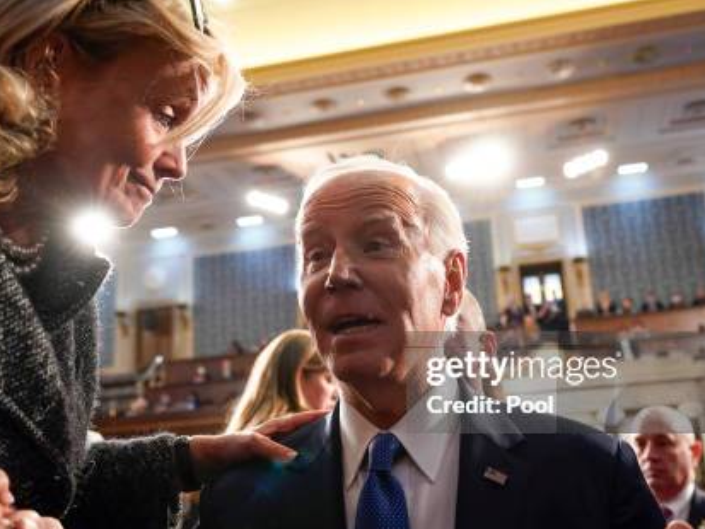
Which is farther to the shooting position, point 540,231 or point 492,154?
point 540,231

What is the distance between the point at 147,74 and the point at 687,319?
40.0ft

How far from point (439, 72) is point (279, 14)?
1831 mm

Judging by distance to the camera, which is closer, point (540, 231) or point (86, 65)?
point (86, 65)

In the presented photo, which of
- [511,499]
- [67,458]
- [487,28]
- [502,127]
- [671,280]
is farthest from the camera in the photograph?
[671,280]

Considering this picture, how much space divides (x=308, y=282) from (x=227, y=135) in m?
9.06

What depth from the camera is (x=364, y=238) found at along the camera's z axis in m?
1.45

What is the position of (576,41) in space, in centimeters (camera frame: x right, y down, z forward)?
(227, -227, 841)

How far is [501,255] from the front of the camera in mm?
14452

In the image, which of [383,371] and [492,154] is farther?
[492,154]

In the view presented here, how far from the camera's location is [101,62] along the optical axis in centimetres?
113

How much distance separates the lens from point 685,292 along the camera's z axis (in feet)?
46.1

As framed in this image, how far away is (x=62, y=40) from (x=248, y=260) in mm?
14729

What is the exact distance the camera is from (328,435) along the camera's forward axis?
4.75ft

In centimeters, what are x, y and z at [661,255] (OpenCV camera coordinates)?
(529, -16, 1423)

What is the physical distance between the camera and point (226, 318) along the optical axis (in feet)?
51.6

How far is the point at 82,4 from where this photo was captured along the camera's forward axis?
1.08 metres

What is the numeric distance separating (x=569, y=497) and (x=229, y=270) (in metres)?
14.8

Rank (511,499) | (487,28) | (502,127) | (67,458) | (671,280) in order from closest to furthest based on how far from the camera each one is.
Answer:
(67,458) → (511,499) → (487,28) → (502,127) → (671,280)

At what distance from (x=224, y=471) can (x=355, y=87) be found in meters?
8.02

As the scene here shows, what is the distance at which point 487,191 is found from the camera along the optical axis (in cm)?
1350

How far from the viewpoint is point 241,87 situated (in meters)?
1.35

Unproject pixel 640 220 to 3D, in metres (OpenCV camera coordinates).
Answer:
(4.96, -0.75, 14.26)
